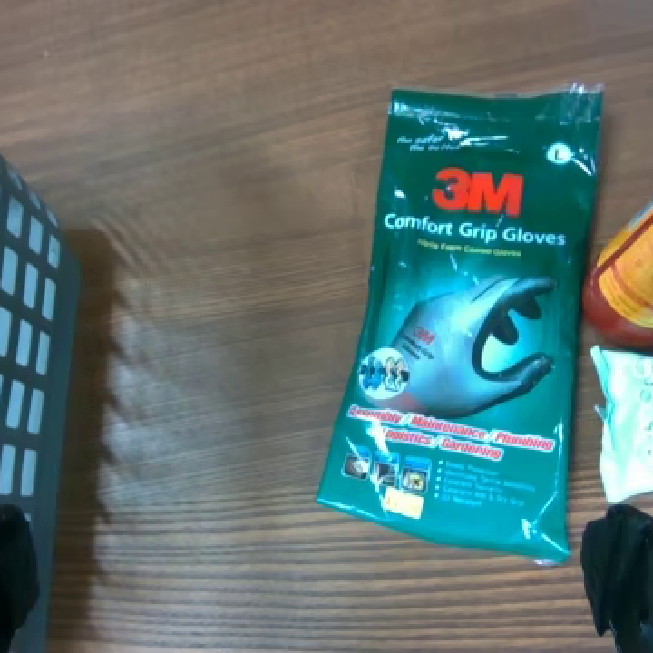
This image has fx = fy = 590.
- Please state where the green glove packet is relative to the camera as three numbers (x, y, z) in centimetres, using axes x right, y down, z forward.
= (7.6, 5.7, 33.7)
